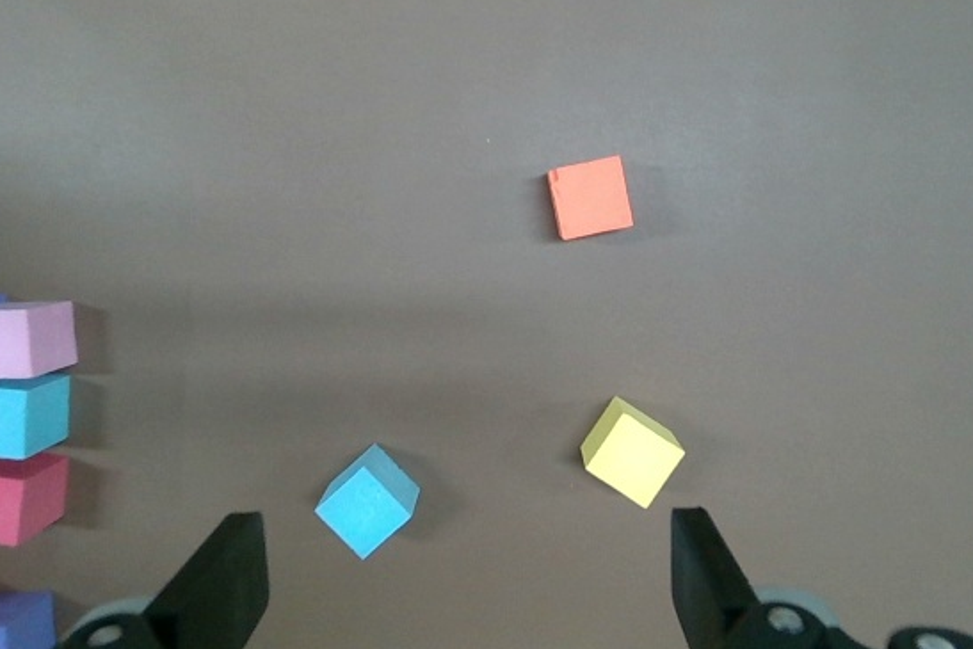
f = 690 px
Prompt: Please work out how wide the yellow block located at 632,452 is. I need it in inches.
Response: Looks like 3.0 in.

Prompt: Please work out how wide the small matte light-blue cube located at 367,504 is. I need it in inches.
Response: Looks like 3.0 in.

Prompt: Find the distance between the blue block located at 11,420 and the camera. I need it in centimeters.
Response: Roughly 58.3 cm.

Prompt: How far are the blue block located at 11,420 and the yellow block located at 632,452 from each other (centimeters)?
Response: Approximately 53.0 cm.

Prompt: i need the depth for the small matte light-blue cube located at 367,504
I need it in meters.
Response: Close to 0.586 m.

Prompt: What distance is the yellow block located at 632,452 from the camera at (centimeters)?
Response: The yellow block located at 632,452 sits about 58.1 cm away.

